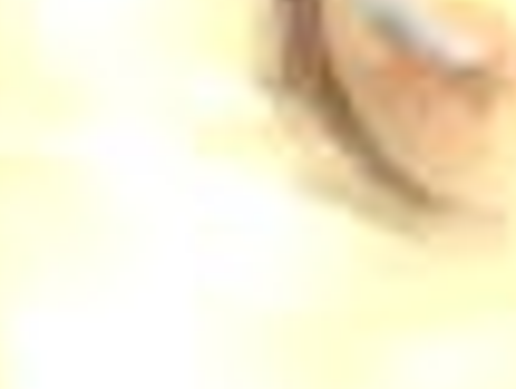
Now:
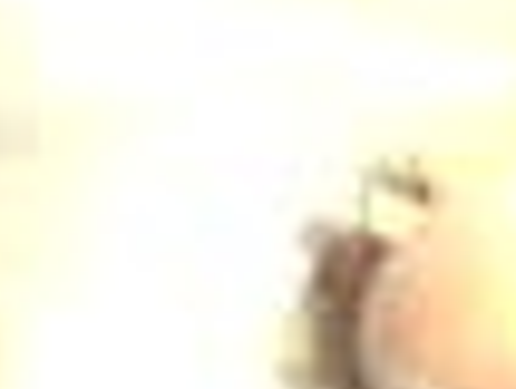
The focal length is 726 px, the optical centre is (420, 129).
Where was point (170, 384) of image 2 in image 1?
[143, 69]
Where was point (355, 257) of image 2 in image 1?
out of view
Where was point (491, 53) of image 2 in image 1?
out of view
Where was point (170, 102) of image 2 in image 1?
out of view
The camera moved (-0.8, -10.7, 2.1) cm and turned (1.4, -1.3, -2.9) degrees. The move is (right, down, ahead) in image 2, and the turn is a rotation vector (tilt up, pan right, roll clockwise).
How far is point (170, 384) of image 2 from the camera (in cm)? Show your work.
In image 1: (143, 69)
Lens distortion: too large to triangulate
Depth by eye ≈ 23.4 cm
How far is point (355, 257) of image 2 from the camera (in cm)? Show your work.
In image 1: out of view, so can't triangulate
Depth by eye ≈ 28.1 cm
